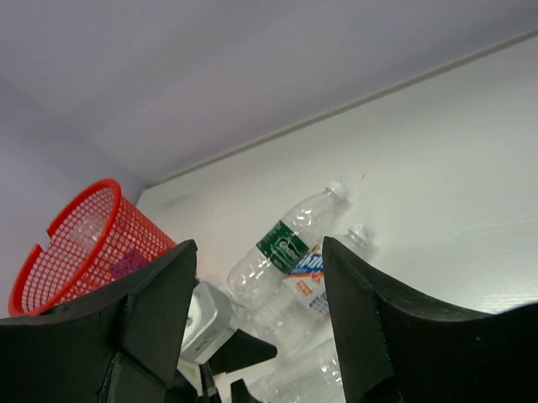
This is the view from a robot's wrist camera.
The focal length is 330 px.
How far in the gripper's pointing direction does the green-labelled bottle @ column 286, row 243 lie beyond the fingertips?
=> 0.183 m
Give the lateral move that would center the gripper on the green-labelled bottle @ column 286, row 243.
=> Right by 0.029 m
